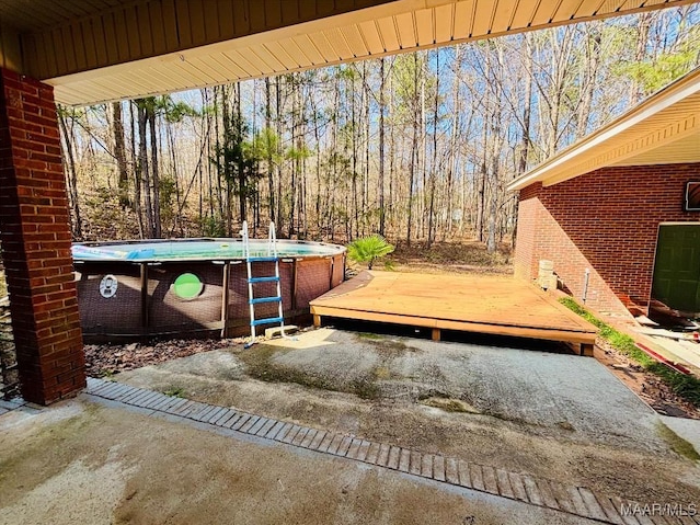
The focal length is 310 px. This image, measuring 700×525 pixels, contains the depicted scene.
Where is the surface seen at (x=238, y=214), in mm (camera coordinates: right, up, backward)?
(-7212, 3104, -19996)

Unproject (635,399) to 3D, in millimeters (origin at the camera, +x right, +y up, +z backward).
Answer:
(2721, -1304, -2963)

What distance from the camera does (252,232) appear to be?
1530 cm

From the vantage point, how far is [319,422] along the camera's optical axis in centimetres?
244

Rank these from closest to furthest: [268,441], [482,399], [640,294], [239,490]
1. [239,490]
2. [268,441]
3. [482,399]
4. [640,294]

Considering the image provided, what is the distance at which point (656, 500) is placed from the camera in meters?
1.75

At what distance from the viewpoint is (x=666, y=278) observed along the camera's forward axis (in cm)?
655

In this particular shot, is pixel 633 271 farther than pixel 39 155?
Yes

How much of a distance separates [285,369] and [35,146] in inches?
113

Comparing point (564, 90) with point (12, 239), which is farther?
point (564, 90)

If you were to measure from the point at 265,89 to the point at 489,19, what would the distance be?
14934 millimetres

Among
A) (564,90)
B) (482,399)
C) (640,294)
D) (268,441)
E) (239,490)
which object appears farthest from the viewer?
(564,90)

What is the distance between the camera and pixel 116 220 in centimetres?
1387

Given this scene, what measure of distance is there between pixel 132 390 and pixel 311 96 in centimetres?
1545

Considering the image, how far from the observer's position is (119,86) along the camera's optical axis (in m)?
2.58

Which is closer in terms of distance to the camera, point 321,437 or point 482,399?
point 321,437

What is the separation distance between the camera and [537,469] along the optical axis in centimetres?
198

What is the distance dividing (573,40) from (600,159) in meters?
10.3

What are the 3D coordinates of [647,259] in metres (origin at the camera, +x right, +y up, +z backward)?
(6.11, 0.07, -6.38)

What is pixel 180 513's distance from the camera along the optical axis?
5.16ft

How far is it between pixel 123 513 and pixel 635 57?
53.5 ft

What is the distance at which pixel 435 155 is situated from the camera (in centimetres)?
1546

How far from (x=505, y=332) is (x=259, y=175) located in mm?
10954
